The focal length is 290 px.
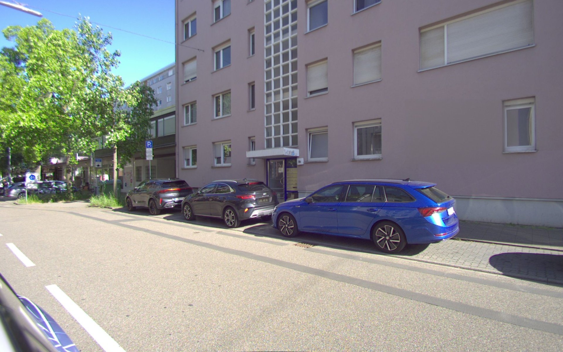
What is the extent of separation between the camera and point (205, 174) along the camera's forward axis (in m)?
17.7

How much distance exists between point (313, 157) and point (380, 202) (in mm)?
6840

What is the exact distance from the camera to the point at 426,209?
5.55 m

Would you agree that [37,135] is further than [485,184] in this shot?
Yes

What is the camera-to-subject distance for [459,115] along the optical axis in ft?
30.3

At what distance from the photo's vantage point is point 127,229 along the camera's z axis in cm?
946

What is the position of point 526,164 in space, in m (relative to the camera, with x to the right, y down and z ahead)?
(6.69, -0.28, 7.85)

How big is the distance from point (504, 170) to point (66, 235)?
1237cm

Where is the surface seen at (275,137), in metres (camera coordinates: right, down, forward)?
(-0.07, -1.76, 14.01)

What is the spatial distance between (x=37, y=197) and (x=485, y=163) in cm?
2674

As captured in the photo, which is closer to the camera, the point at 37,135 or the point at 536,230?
the point at 536,230

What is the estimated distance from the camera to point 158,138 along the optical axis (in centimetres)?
2616

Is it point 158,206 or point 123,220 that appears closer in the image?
point 123,220

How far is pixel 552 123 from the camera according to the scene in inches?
296

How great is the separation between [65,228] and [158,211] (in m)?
3.60

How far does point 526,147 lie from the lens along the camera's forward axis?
802cm

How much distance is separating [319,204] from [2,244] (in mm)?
7703

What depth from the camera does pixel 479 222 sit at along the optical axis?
846 centimetres

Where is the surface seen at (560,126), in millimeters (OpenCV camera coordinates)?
(7184, -1189, 7428)

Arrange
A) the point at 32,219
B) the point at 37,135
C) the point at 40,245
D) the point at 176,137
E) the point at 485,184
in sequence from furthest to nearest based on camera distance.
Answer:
the point at 176,137, the point at 37,135, the point at 32,219, the point at 485,184, the point at 40,245

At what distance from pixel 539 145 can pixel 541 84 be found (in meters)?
1.54

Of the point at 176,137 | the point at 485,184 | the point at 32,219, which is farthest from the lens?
the point at 176,137

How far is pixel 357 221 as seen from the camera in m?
6.37
